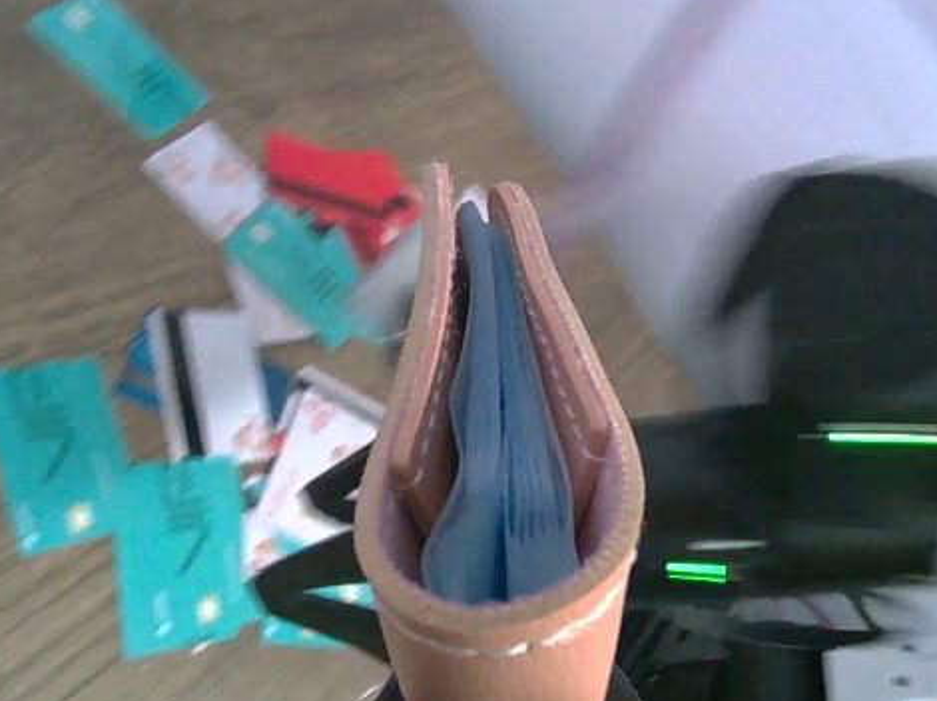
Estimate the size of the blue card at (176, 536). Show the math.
Physical size ≈ 8.9 cm
Edge pixels: (167, 464), (191, 645)
Size in pixels = sqrt((191 - 167)^2 + (645 - 464)^2) = 183 px
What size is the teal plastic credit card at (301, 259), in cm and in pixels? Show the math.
Physical size ≈ 7.8 cm
Edge pixels: (252, 213), (348, 303)
Size in pixels = sqrt((348 - 252)^2 + (303 - 213)^2) = 132 px
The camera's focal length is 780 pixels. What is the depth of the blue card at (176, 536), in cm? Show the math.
Distance from the camera = focal length * physical size / size in pixels = 780 * 8.9 / 183 = 37.9 cm
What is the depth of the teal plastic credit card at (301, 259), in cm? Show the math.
Distance from the camera = focal length * physical size / size in pixels = 780 * 7.8 / 132 = 46.1 cm
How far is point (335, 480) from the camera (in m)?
0.290
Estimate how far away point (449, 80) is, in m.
0.640
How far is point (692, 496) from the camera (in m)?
0.202
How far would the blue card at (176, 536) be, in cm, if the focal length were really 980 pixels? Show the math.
Distance from the camera = focal length * physical size / size in pixels = 980 * 8.9 / 183 = 47.7 cm
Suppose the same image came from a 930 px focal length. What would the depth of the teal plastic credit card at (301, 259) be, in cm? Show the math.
Distance from the camera = focal length * physical size / size in pixels = 930 * 7.8 / 132 = 55.0 cm
